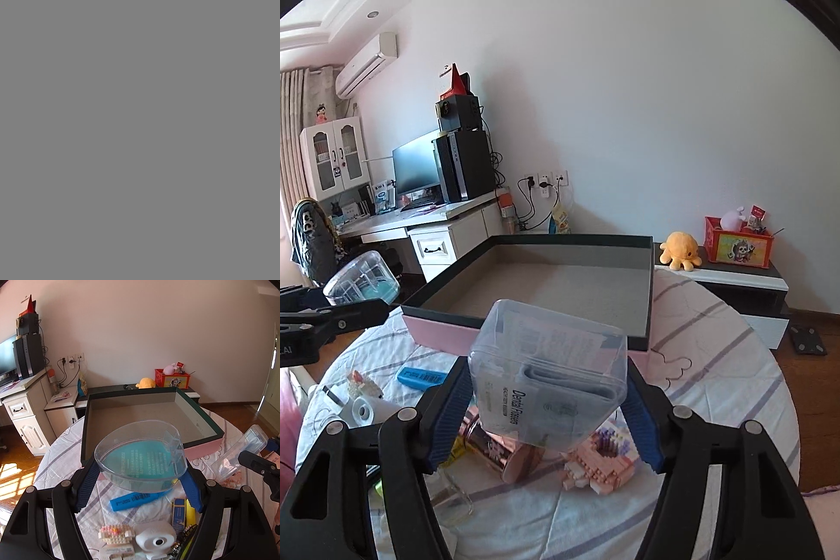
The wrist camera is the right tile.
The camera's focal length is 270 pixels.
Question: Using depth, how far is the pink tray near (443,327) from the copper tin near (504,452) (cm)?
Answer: 16.5

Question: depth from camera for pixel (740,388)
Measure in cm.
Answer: 18.8

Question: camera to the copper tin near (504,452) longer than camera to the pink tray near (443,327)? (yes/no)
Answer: No.

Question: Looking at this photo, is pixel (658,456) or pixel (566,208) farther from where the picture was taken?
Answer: pixel (566,208)

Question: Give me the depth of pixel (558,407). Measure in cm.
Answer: 9.0

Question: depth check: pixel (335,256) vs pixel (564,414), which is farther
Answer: pixel (335,256)

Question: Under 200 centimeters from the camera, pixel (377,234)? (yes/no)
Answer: Yes.

